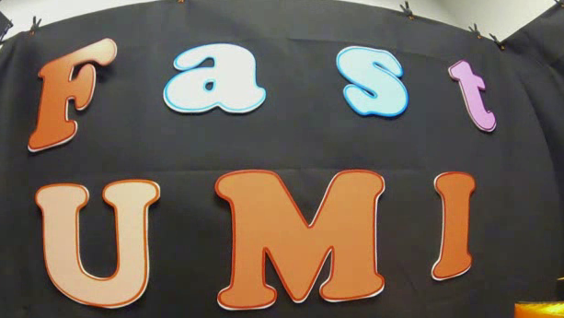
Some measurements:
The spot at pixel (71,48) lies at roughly 69.4 cm from the camera.
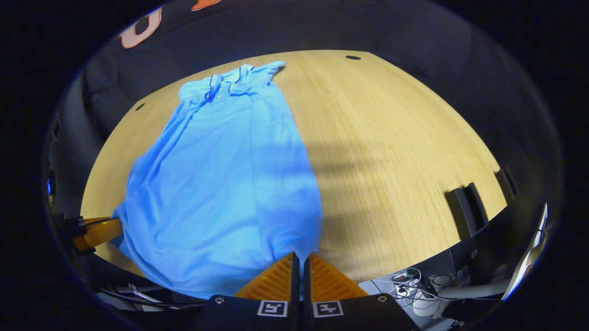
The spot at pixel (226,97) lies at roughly 31.7 cm from the camera.
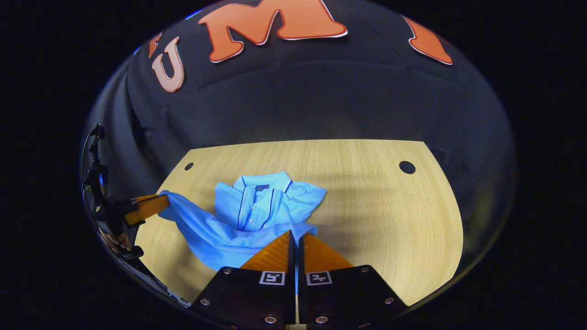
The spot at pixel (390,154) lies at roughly 37.5 cm from the camera.
